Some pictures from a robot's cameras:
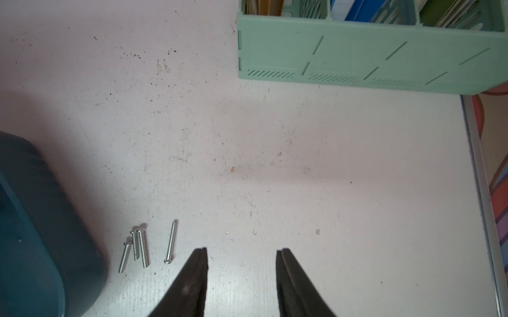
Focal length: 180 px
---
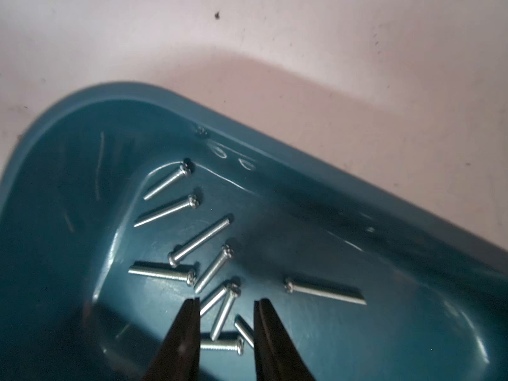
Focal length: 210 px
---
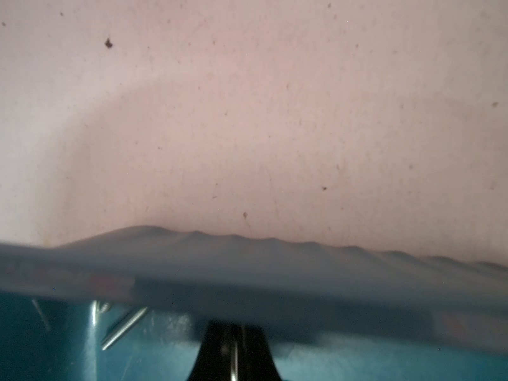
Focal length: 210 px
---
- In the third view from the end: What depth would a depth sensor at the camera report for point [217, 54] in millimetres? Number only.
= 254
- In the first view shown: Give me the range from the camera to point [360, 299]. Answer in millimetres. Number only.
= 212
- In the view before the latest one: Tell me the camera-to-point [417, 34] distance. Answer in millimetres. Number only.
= 127
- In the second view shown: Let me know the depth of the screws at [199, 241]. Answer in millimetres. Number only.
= 125
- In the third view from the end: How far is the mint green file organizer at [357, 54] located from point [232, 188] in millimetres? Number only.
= 200
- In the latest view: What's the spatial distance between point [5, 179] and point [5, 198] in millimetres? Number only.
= 8
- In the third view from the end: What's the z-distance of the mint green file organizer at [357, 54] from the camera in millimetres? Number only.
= 193
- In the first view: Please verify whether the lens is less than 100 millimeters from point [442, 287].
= no
